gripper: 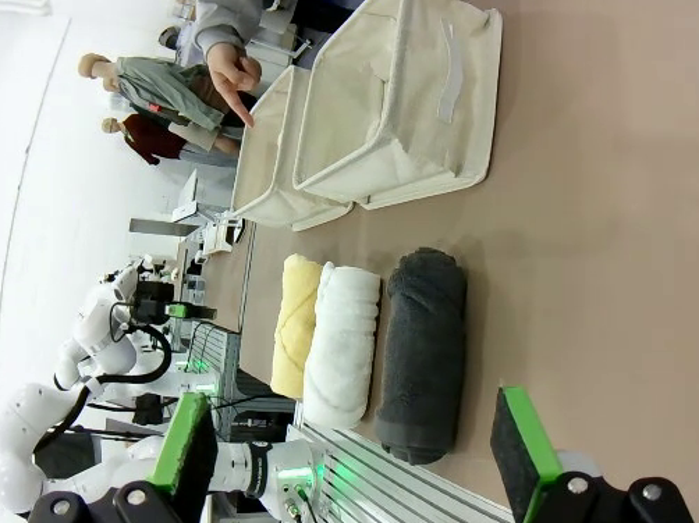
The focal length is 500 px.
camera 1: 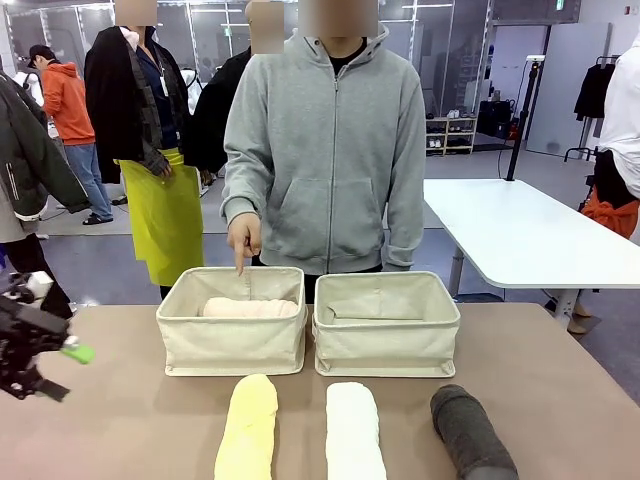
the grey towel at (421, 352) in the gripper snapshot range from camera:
464 millimeters
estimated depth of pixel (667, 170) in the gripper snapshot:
318 millimeters
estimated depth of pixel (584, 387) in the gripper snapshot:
359 millimeters
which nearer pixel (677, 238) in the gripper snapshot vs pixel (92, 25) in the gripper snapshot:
pixel (677, 238) in the gripper snapshot
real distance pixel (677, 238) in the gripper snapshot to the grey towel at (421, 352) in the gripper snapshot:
251 millimeters
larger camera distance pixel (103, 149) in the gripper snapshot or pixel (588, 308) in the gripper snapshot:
pixel (103, 149) in the gripper snapshot
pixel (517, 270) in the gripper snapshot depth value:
452 millimeters
